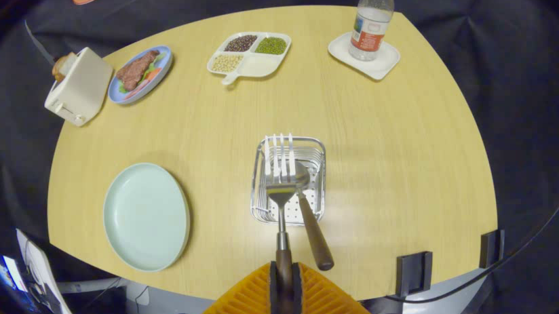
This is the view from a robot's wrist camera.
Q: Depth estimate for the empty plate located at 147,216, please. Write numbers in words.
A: thirteen inches
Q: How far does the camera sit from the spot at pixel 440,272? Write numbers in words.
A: nine inches
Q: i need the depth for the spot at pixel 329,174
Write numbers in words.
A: thirteen inches
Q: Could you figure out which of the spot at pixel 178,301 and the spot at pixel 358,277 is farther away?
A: the spot at pixel 178,301
